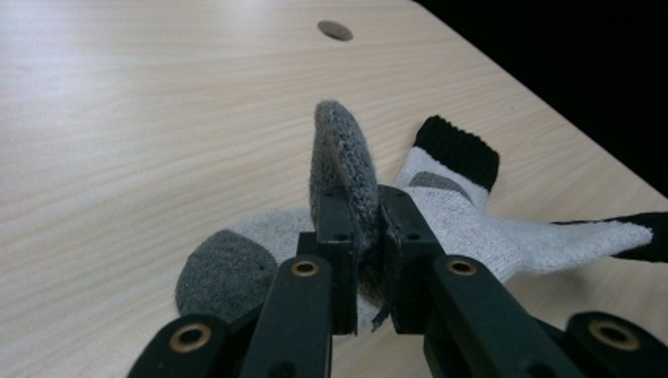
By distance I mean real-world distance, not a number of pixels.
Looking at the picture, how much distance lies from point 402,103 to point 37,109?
0.329m

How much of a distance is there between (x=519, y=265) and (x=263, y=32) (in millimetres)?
351

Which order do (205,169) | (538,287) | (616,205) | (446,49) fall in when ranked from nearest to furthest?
1. (205,169)
2. (538,287)
3. (616,205)
4. (446,49)

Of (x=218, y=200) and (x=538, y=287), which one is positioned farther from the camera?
(x=538, y=287)

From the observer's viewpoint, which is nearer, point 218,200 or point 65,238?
point 65,238

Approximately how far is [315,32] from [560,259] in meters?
0.370

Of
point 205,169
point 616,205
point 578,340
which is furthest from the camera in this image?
point 616,205

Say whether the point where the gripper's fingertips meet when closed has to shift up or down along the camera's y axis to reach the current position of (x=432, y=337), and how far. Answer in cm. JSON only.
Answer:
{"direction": "down", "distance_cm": 2.5}

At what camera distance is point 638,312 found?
0.981ft

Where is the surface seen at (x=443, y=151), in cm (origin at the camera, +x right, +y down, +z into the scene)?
(10.6, -3.6, 33.2)

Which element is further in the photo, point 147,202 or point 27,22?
point 27,22

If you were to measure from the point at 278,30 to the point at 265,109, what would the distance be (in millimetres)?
147

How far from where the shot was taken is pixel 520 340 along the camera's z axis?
0.168 feet

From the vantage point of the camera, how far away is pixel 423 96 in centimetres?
42.1

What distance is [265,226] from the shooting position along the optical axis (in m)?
0.230

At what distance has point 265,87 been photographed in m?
0.329

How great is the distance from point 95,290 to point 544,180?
0.428 m

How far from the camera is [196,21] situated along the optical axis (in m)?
0.359

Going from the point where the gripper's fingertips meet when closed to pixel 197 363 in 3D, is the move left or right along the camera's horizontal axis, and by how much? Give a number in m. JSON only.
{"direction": "left", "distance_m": 0.030}

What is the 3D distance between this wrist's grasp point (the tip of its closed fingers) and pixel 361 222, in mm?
18

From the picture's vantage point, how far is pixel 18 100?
23.3 centimetres

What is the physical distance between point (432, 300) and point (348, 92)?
12.86 inches

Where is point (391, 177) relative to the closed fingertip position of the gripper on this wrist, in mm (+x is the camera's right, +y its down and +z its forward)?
(42, -18, 197)

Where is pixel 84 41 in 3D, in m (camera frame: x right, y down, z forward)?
(-0.212, -0.125, 0.287)

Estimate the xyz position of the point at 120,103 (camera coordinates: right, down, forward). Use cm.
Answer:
(-16.4, -6.6, 26.0)

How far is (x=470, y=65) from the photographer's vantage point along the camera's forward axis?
524 millimetres

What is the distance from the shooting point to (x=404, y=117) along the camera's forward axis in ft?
1.246
